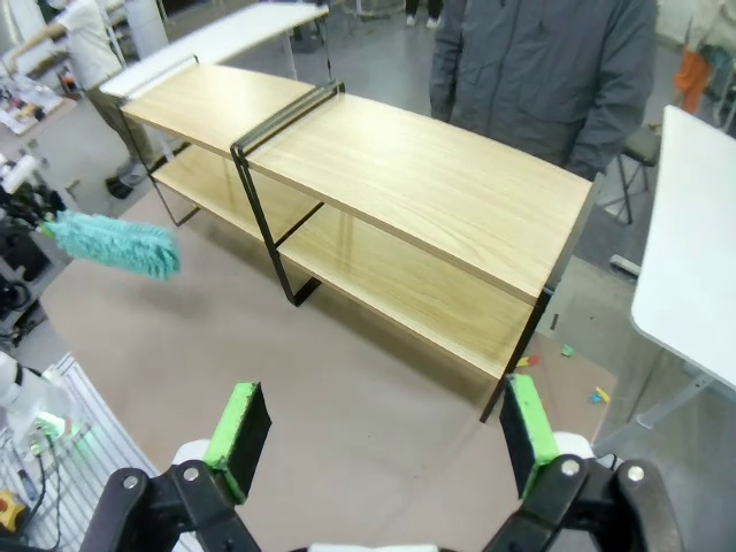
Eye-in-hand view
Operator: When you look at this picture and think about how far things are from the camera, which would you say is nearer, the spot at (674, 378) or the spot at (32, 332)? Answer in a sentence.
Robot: It looks like the spot at (674, 378) is nearer.
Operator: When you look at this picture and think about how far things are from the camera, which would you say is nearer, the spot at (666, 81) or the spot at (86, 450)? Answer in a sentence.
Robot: It looks like the spot at (86, 450) is nearer.
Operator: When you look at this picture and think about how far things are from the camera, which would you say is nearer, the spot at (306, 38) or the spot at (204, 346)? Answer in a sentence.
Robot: It looks like the spot at (204, 346) is nearer.
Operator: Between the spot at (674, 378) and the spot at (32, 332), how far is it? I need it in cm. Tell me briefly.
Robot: About 326 cm apart.
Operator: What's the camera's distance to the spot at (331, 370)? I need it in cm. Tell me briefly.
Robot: 69 cm from the camera.
